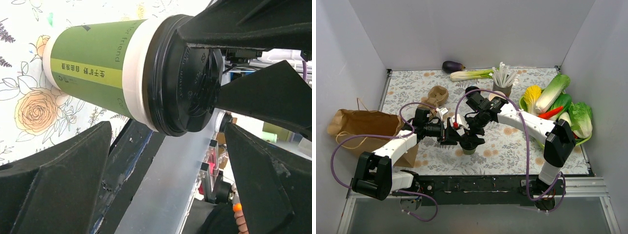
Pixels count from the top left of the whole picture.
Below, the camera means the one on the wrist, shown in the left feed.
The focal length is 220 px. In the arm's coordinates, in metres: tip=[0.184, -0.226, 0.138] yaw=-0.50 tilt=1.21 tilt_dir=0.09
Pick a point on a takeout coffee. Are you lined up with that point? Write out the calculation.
Takeout coffee: pixel (95, 67)
Going straight down, the gripper lands at: (168, 127)
Gap right in the image: about -0.008 m
Gap up in the image: about 0.038 m
Image right, in the arm's axes = (cos(yaw), sin(yaw)) = (cos(-0.50), sin(-0.50)) = (0.878, -0.479)
Image up, in the arm's axes = (-sin(yaw), cos(yaw)) = (0.479, 0.878)
Move = gap right * image right + gap up * image up = -0.008 * (0.878, -0.479) + 0.038 * (0.479, 0.878) = (0.011, 0.037) m
New position = tip + move = (0.184, -0.226) + (0.011, 0.037) = (0.195, -0.189) m
Length of the move = sqrt(0.011^2 + 0.037^2) = 0.039 m
Lined up (within 0.02 m)? 0.039 >= 0.02, so no
